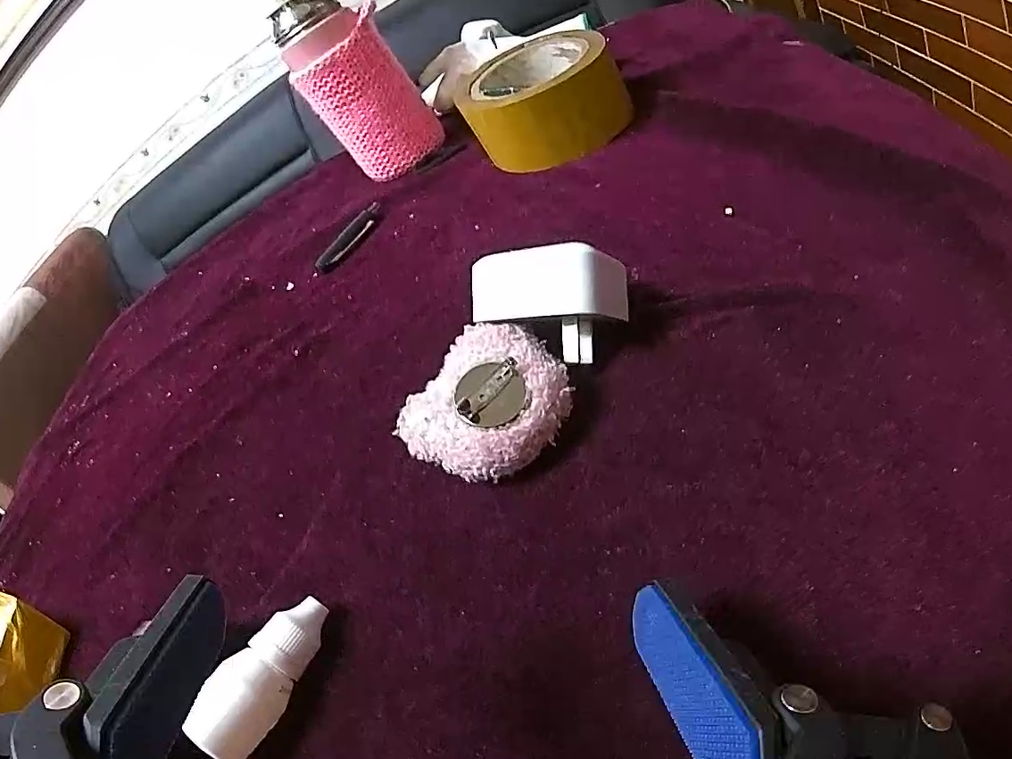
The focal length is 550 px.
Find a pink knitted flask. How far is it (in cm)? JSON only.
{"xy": [366, 90], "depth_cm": 35.2}
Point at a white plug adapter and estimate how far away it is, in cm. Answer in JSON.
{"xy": [549, 295], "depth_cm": 16.9}
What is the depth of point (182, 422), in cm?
34.8
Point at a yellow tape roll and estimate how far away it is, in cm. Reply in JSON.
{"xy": [549, 90], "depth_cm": 25.2}
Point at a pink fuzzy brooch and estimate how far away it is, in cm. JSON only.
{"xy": [486, 402], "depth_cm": 16.8}
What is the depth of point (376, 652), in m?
0.162
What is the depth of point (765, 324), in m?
0.154
